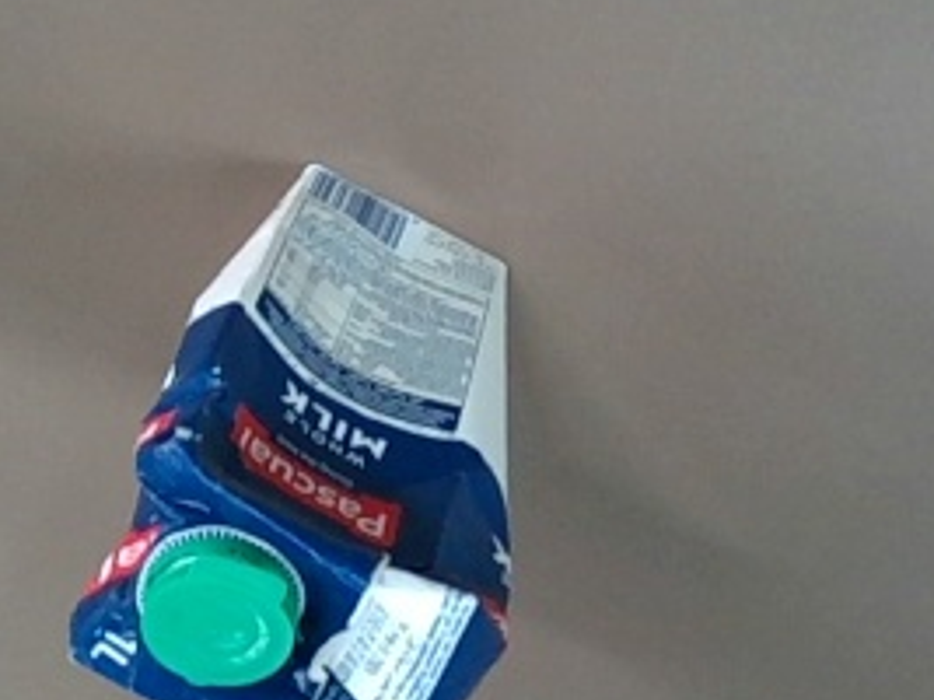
Prompt: would the green cap be more than 1 cm across
[A] Yes [B] No
Response: A

Prompt: Tell me how far into the scene the green cap sits, measured from the camera.
[A] 25.9 cm [B] 49.9 cm [C] 96.3 cm
Response: A

